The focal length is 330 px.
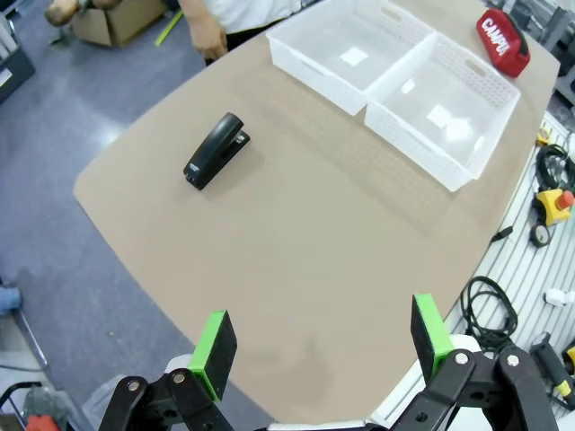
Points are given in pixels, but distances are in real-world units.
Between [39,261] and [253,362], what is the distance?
1.550 meters

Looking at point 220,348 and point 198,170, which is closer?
point 220,348

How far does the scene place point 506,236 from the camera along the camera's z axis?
1.998 feet

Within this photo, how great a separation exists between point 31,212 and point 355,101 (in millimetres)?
1808

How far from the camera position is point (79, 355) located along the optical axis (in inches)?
46.68

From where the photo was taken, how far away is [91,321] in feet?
4.094

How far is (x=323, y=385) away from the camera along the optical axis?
39.5 cm

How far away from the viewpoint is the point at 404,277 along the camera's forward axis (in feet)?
1.473

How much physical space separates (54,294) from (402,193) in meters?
1.594

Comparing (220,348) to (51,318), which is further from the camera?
(51,318)

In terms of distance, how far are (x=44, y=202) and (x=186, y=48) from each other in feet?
4.194

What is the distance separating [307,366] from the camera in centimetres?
40.4

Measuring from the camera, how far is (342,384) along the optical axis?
1.297 ft

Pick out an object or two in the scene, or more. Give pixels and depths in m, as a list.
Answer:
- black stapler (216, 151): 0.459 m

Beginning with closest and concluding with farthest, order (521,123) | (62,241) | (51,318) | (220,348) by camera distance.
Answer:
(220,348) → (521,123) → (51,318) → (62,241)

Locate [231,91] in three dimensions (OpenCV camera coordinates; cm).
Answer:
(-10.4, -23.6, 55.6)

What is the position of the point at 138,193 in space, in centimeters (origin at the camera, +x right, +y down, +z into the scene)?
(-23.9, -4.3, 48.3)

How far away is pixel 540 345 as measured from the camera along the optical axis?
497 millimetres
